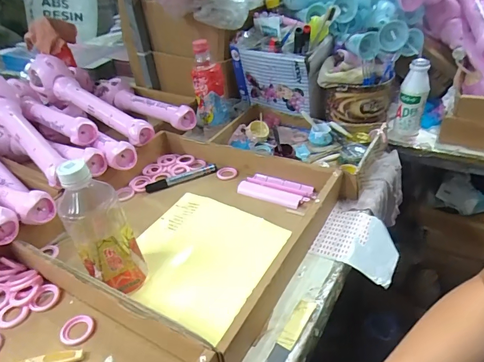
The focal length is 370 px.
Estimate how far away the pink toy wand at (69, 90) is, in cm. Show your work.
Edge pixels: (30, 64), (154, 135)
Real size ≈ 28.1 cm
Size in the image = √((154 − 30)² + (135 − 64)²) = 143 px
Depth = focal length × real size / size in the image = 370 × 28.1 / 143 = 72.7 cm
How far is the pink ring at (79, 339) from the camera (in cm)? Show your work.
Edge pixels: (60, 330), (94, 330)
Real size ≈ 4.1 cm
Size in the image = 94 − 60 = 34 px
Depth = focal length × real size / size in the image = 370 × 4.1 / 34 = 44.6 cm
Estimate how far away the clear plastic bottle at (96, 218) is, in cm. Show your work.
Edge pixels: (66, 161), (132, 292)
Real size ≈ 17.4 cm
Size in the image = √((132 − 66)² + (292 − 161)²) = 147 px
Depth = focal length × real size / size in the image = 370 × 17.4 / 147 = 43.8 cm
